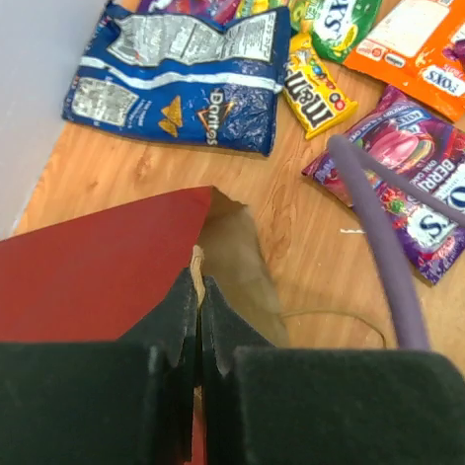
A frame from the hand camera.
To get to the blue packet in this view, which way must the orange bag seen at (406, 52) slide, left or right?
[A] left [B] right
-> [A]
Is the width of the blue packet greater than 30 centimeters?
[A] Yes [B] No
-> [B]
Which is it in the photo: is the blue packet to the left or to the right of the purple candy bag seen at (441, 159)?
[A] right [B] left
-> [B]
In image coordinates, must the purple candy bag seen at (441, 159) move up or down to reach the orange bag seen at (406, 52)?
[A] down [B] up
-> [B]
Up or down: where is the purple candy bag seen at (441, 159) in the image relative to the blue packet?
[A] up [B] down
-> [B]
